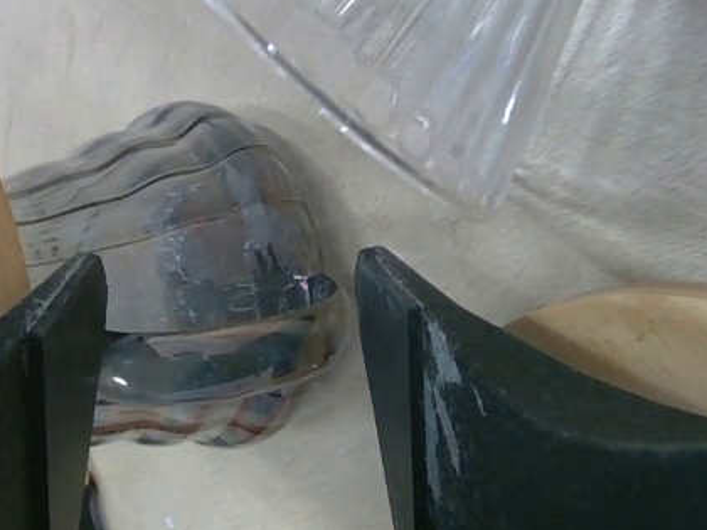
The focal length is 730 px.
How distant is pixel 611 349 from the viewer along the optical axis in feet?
0.44

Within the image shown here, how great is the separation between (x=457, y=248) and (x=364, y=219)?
29 mm

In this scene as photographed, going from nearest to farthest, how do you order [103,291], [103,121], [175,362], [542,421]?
[542,421] < [103,291] < [175,362] < [103,121]

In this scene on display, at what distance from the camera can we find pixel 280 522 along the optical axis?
0.816 ft

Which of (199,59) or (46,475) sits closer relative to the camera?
(46,475)

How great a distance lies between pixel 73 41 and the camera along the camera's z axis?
29.6cm

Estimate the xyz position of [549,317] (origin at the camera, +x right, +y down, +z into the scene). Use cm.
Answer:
(3.4, 0.9, 14.0)

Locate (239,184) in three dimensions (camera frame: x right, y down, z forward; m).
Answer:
(-0.029, -0.021, 0.183)

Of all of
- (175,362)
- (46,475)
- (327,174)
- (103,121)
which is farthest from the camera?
(103,121)

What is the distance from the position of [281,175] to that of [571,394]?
0.12m

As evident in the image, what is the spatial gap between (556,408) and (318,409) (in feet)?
0.50

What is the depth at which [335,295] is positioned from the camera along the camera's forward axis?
195 millimetres

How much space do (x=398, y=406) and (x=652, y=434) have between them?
0.04m

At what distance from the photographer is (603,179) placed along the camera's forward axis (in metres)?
0.15

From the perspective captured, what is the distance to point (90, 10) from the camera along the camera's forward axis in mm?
283

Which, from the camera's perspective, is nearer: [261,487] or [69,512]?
[69,512]

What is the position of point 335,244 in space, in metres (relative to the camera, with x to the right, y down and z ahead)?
(-0.006, -0.006, 0.208)

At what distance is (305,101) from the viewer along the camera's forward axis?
0.21 m

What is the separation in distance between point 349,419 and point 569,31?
4.76 inches

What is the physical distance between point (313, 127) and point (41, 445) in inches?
5.31

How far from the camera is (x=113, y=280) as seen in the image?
15.7cm

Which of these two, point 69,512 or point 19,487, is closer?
point 19,487

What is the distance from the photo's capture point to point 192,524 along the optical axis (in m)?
0.29
